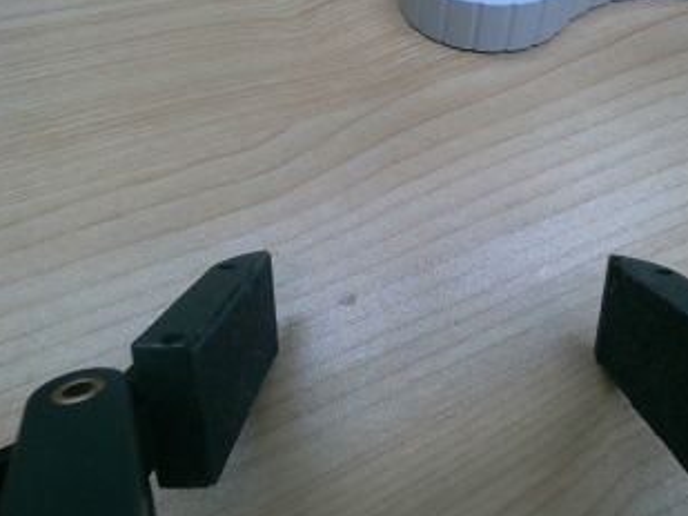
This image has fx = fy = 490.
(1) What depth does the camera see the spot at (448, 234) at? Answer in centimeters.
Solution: Roughly 11.7 cm
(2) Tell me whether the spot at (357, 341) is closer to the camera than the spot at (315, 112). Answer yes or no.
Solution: Yes
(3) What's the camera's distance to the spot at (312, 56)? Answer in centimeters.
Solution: Roughly 15.7 cm
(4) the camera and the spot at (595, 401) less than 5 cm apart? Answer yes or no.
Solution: No
